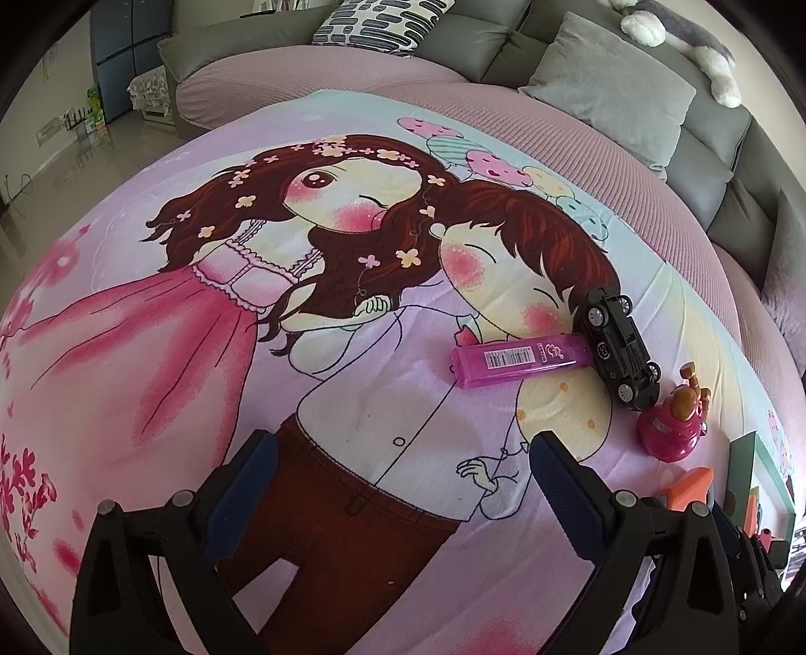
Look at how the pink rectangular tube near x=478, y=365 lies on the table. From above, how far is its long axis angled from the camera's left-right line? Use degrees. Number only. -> 10
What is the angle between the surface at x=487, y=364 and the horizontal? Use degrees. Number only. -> 7
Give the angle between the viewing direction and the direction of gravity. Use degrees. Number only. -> 32
